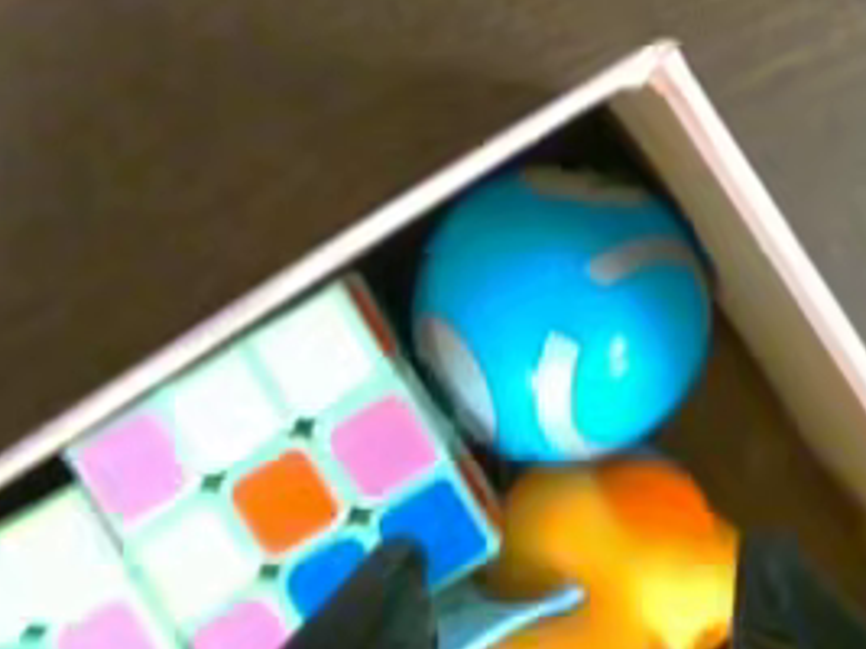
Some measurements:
Set the gripper width for the blue ball: how wide is it (cm)? Reply in plain English.
A gripper closing on the blue ball needs an opening of about 5.4 cm.
Could you estimate how far the blue ball is from the camera (cm)? Reply in plain English.
In camera coordinates, the blue ball has a depth of 18.6 cm.
Tell me the distance between the camera and the colour cube located at [283, 459]. (Unit: cm) Reply in plain English.
Along the camera's viewing axis, the colour cube located at [283, 459] is 18.4 cm out.
Determine the distance from the colour cube located at [283, 459] to the blue ball located at [565, 300]. (Unit: cm) Reply in plain English.
As the crow flies, the colour cube located at [283, 459] to the blue ball located at [565, 300] is 5.7 cm.
